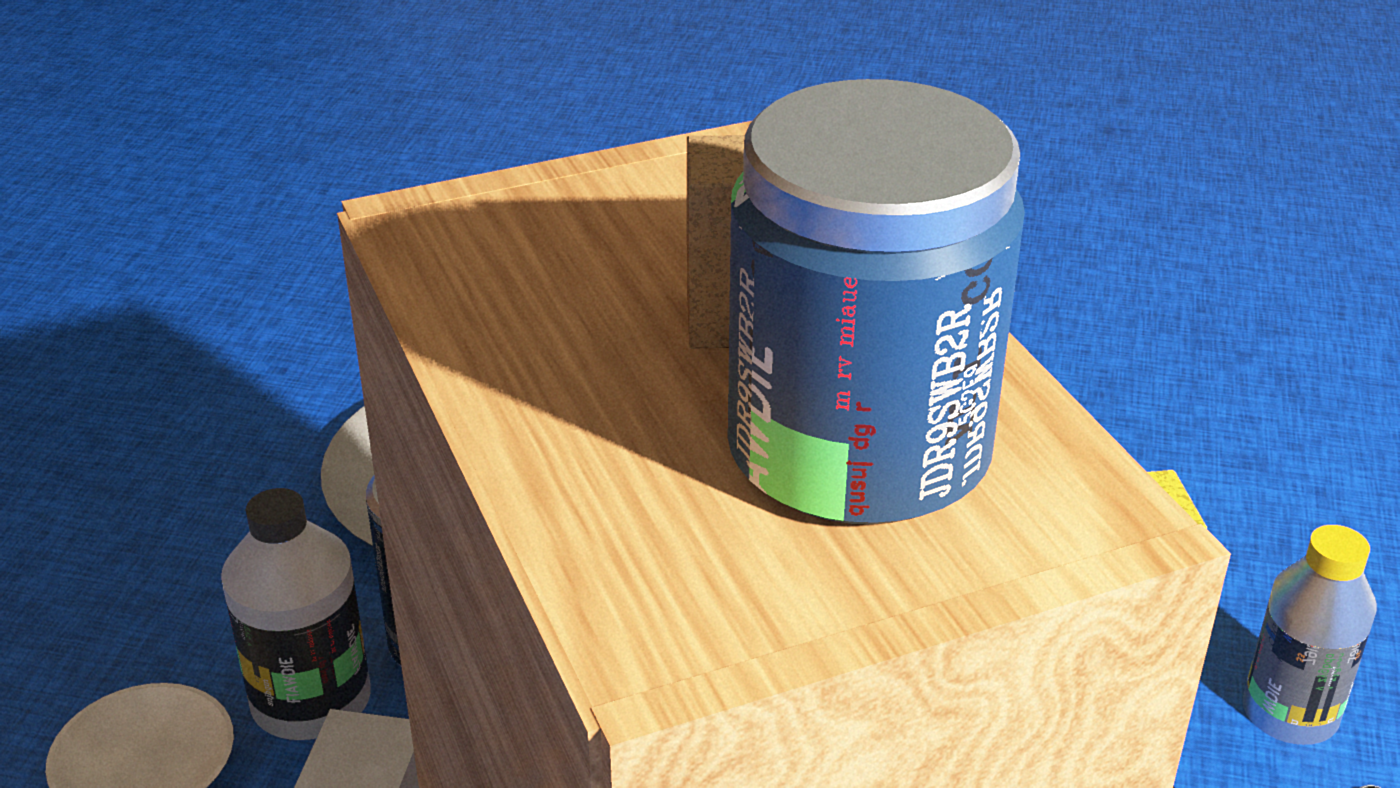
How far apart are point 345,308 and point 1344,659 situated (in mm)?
757

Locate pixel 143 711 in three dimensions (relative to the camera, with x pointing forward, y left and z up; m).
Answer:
(0.972, 0.313, -0.178)

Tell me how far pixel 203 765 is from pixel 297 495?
0.535ft

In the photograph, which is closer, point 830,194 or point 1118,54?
point 830,194

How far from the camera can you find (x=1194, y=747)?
96.6 cm

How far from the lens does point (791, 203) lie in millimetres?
453

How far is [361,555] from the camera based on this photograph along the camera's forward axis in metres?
1.09

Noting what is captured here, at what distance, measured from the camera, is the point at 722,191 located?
545mm

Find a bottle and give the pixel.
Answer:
(294, 619)

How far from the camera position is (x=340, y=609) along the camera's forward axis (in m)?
0.93

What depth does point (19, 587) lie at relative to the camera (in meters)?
1.07

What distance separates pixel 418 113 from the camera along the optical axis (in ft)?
5.16

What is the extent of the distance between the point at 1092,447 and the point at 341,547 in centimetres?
51.8

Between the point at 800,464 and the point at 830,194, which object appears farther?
the point at 800,464

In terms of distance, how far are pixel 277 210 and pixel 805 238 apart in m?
1.05

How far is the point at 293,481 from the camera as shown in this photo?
115.1 cm

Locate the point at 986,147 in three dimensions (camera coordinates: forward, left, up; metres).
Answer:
(0.468, -0.078, 0.067)

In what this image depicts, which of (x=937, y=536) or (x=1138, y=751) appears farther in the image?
(x=1138, y=751)
